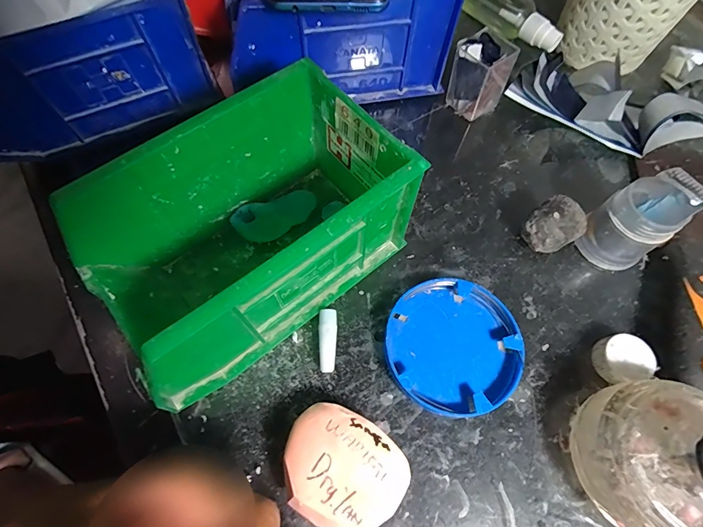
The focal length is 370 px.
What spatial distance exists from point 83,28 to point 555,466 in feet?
1.263

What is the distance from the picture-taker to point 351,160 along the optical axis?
23.3 cm

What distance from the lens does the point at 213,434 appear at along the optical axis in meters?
0.212

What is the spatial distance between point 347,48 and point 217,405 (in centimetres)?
25.9

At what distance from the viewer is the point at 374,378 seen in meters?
0.229

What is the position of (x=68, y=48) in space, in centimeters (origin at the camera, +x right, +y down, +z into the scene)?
(-18.1, -13.8, 23.9)

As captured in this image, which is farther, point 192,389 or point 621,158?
point 621,158

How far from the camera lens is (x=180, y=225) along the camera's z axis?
23.2 cm

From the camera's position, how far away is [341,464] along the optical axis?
183 millimetres

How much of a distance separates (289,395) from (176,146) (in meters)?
0.153

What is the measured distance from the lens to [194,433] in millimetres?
212

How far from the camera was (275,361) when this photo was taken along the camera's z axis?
234 mm

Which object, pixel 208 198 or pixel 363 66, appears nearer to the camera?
pixel 208 198

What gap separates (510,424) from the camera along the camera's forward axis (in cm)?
21.8

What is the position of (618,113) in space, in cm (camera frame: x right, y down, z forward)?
(19.1, -10.8, 26.8)

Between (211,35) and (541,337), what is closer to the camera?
(541,337)

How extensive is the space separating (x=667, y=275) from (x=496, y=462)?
0.538 ft

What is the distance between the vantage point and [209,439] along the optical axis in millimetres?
211

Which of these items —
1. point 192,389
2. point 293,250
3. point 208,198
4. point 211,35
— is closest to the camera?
point 293,250

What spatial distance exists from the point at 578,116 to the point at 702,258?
136 millimetres

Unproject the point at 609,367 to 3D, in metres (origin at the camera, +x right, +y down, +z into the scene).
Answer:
(0.150, 0.061, 0.218)

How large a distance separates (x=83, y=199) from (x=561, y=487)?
0.946 ft

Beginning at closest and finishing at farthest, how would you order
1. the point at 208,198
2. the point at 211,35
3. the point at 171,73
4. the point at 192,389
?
the point at 192,389
the point at 208,198
the point at 171,73
the point at 211,35
